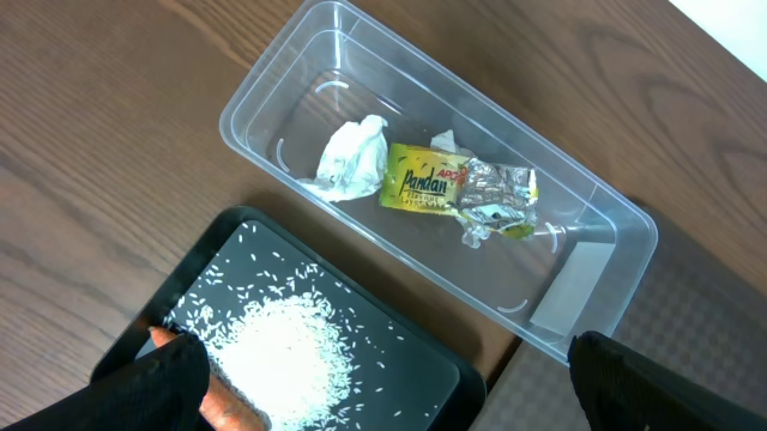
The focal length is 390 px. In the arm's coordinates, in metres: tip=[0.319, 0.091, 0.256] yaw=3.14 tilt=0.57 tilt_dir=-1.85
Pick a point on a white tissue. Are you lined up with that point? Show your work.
White tissue: at (352, 161)
Where the gripper would land: (336, 278)
Gap right in the image ≈ 0.010 m
Gap up in the image ≈ 0.100 m
Image right, in the arm's axes = (cos(yaw), sin(yaw)) = (cos(3.14), sin(3.14)) = (-1.000, 0.002)
Image up, in the arm's axes = (-sin(yaw), cos(yaw)) = (-0.002, -1.000)
Move = gap right × image right + gap up × image up = 0.010 × (-1.000, 0.002) + 0.100 × (-0.002, -1.000) = (-0.010, -0.100) m
New position = tip + move = (0.319, 0.091) + (-0.010, -0.100) = (0.309, -0.009) m
Distance to move = √((-0.010)² + (-0.100)²) = 0.100 m
Lined up (within 0.02 m)? 0.100 ≥ 0.02, so no
